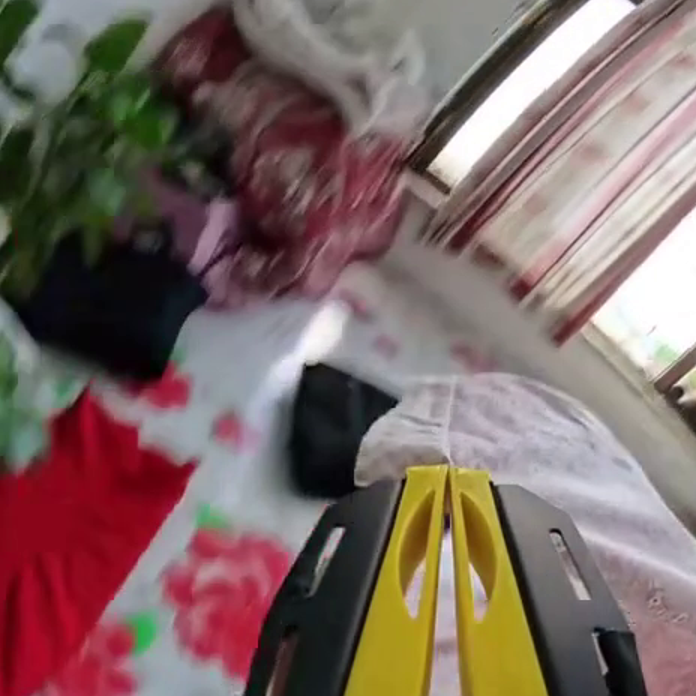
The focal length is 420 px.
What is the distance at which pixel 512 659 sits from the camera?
5.4 cm

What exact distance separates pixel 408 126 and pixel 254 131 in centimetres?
52.8

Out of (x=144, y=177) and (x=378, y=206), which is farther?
(x=378, y=206)

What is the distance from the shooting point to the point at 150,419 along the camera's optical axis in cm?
56.9

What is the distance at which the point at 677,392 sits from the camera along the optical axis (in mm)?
1857

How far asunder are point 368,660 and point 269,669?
0.060 feet

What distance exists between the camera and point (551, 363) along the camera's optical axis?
69.14 inches

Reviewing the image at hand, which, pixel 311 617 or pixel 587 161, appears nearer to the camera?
pixel 311 617

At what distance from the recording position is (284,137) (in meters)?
0.839

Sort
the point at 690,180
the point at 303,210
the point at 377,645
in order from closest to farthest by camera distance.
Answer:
the point at 377,645
the point at 303,210
the point at 690,180

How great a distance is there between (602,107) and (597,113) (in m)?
0.033

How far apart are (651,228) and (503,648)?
75.16 inches

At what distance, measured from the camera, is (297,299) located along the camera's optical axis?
3.708 feet

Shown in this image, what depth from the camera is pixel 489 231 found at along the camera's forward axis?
1638 mm

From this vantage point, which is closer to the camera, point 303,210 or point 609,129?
point 303,210

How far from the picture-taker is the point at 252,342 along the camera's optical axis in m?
0.859

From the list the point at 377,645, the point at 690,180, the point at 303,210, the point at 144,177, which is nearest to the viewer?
the point at 377,645

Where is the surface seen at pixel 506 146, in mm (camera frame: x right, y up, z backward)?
(553, 809, -1505)

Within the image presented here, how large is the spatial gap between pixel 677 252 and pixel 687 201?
1.175 ft

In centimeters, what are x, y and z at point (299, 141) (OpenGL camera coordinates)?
(-11.4, 42.3, -84.7)

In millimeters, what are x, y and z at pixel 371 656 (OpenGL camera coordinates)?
(2, -52, -59)

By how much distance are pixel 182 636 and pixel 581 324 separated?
68.57 inches

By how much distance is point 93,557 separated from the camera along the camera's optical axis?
1.197ft
